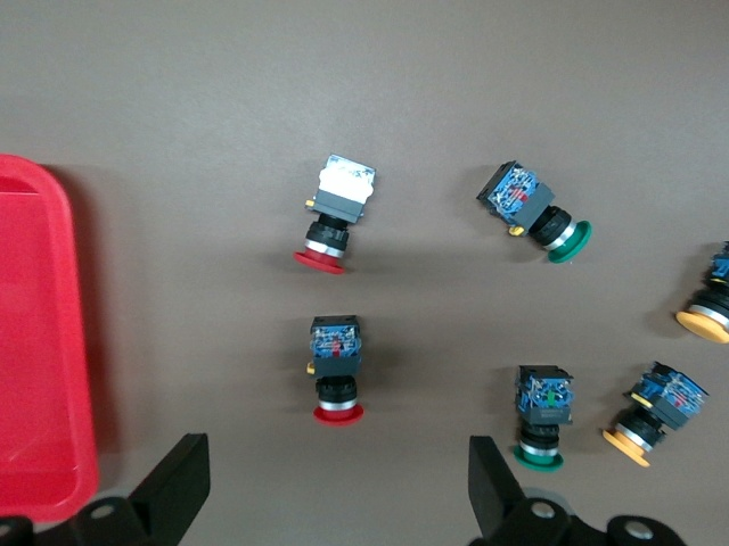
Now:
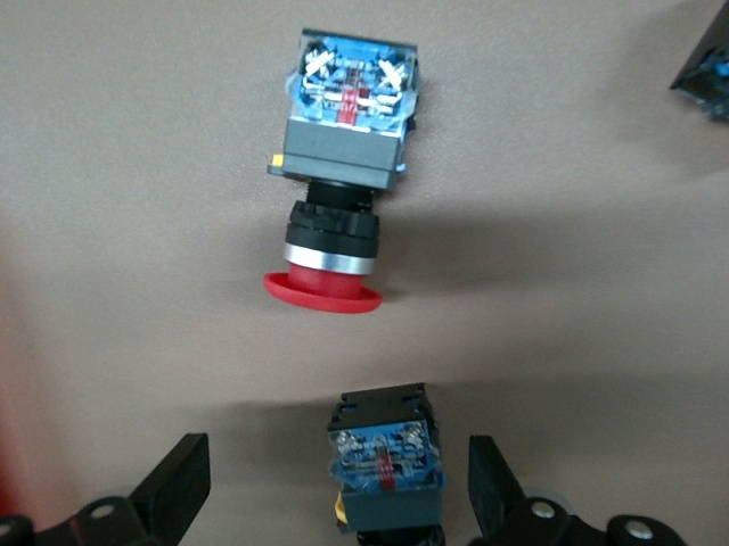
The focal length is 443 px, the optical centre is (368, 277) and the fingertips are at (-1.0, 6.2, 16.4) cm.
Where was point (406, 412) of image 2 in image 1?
[348, 322]
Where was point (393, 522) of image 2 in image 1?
[336, 373]
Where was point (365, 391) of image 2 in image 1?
[327, 316]
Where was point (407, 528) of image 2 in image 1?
[341, 377]
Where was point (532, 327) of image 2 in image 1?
[406, 294]
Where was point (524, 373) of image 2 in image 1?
[401, 315]
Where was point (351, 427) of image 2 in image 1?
[323, 326]
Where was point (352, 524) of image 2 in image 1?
[316, 374]
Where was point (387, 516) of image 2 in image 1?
[333, 370]
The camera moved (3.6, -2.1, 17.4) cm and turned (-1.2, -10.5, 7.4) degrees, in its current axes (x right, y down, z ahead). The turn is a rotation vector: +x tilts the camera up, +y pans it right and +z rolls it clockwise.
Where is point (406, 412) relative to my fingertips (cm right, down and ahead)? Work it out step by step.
Same point in image 1: (348, 322)
Lens distortion: small
Without the rotation = (348, 322) rotated by (1.2, 10.5, -7.4) degrees = (435, 310)
Shift in y = 310 − 412 = -102 px
Pixels from centre = 310 − 277 = 33 px
Depth = (focal length × move down − pixels from centre × move ahead) ÷ shift = (443 × (-2.1) − 33 × 17.4) ÷ (-102) = (-930.3 − 574.2) ÷ (-102) = -1504.5 ÷ (-102) = 14.8 cm
Right of the camera = (x − centre x) × depth ÷ focal length = (406 − 368) × 14.8 ÷ 443 = 1.3 cm
Down from the camera = (y − centre y) × depth ÷ focal length = (412 − 277) × 14.8 ÷ 443 = 4.5 cm
From the fingertips = (right, down, depth) − fingertips = (1.3, 4.5, 14.8) − (-1.0, 6.2, 16.4) = (2.3, -1.7, -1.6) cm
Is that point where the fingertips would close? no
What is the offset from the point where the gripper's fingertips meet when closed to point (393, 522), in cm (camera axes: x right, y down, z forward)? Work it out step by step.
Same point in image 1: (336, 373)
Lens distortion: small
Without the rotation = (336, 373) rotated by (1.2, 10.5, -7.4) degrees = (429, 362)
Shift in y = 362 − 522 = -160 px
Pixels from centre = 362 − 277 = 85 px
Depth = (focal length × move down − pixels from centre × move ahead) ÷ shift = (443 × (-2.1) − 85 × 17.4) ÷ (-160) = (-930.3 − 1479) ÷ (-160) = -2409.3 ÷ (-160) = 15.1 cm
Right of the camera = (x − centre x) × depth ÷ focal length = (393 − 368) × 15.1 ÷ 443 = 0.9 cm
Down from the camera = (y − centre y) × depth ÷ focal length = (522 − 277) × 15.1 ÷ 443 = 8.4 cm
From the fingertips = (right, down, depth) − fingertips = (0.9, 8.4, 15.1) − (-1.0, 6.2, 16.4) = (1.9, 2.2, -1.3) cm
Is that point where the fingertips would close? no
